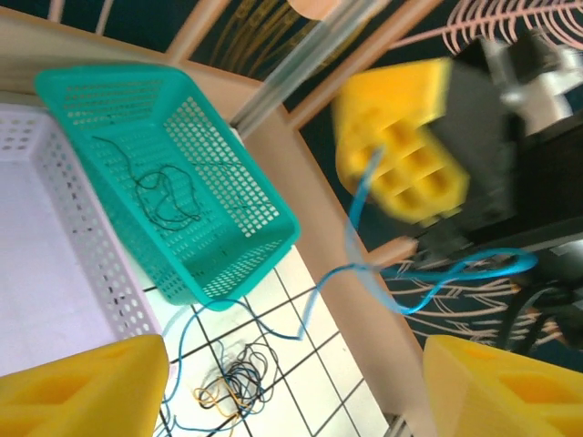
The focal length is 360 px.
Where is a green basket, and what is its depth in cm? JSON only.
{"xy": [264, 228], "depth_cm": 63.2}
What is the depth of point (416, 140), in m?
0.13
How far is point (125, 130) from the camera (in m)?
0.58
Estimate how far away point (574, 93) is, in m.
0.51
